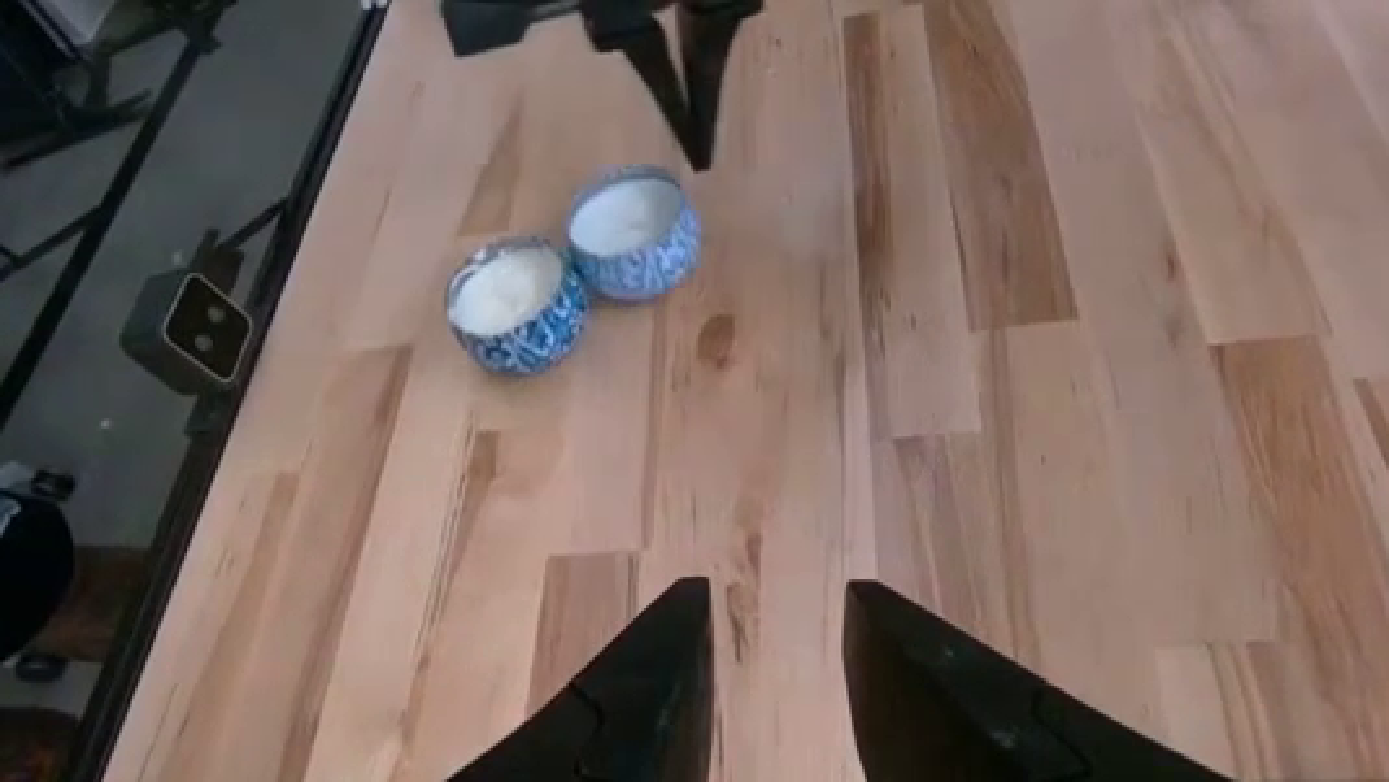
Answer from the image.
How far is the blue-patterned candle cup at <634, 227> from where the picture was taken in mm? Leave out the unit.

393

Find the true width of the blue-patterned candle cup at <634, 227>. I need it in mm. Leave out the unit.

58

